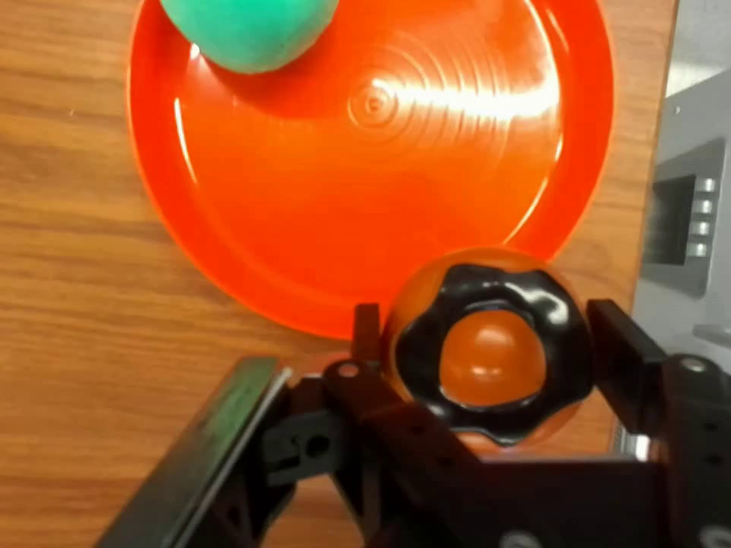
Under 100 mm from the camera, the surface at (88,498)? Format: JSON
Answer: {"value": false}
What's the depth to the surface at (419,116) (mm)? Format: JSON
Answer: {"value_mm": 237}
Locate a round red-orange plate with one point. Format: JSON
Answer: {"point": [328, 205]}
